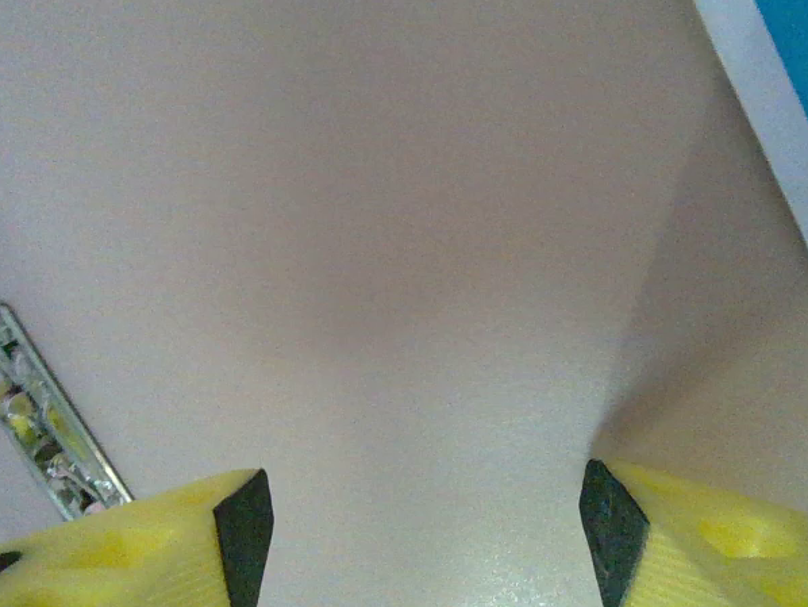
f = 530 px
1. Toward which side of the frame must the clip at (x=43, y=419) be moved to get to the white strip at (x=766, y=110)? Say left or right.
right
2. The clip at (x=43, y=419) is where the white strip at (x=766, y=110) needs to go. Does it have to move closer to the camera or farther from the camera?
farther
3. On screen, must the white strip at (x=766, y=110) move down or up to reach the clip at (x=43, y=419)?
down
